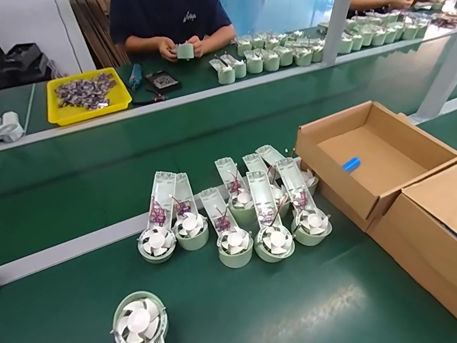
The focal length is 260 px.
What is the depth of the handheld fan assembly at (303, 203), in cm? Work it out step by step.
Edges: (291, 157), (313, 245)
Physical span ≈ 17.9 cm
Span in the image = √((313 − 291)² + (245 − 157)²) = 91 px
Depth = focal length × physical span ÷ span in the image = 260 × 17.9 ÷ 91 = 51.1 cm
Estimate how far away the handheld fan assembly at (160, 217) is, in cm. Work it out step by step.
Edges: (157, 171), (156, 263)
Physical span ≈ 17.6 cm
Span in the image = √((157 − 156)² + (263 − 171)²) = 92 px
Depth = focal length × physical span ÷ span in the image = 260 × 17.6 ÷ 92 = 49.7 cm
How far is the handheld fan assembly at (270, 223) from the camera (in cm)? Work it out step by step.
Edges: (265, 171), (276, 262)
Physical span ≈ 17.2 cm
Span in the image = √((276 − 265)² + (262 − 171)²) = 92 px
Depth = focal length × physical span ÷ span in the image = 260 × 17.2 ÷ 92 = 48.6 cm
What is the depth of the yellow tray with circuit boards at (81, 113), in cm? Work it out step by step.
Edges: (47, 119), (131, 96)
Physical span ≈ 30.1 cm
Span in the image = √((131 − 47)² + (119 − 96)²) = 87 px
Depth = focal length × physical span ÷ span in the image = 260 × 30.1 ÷ 87 = 90.0 cm
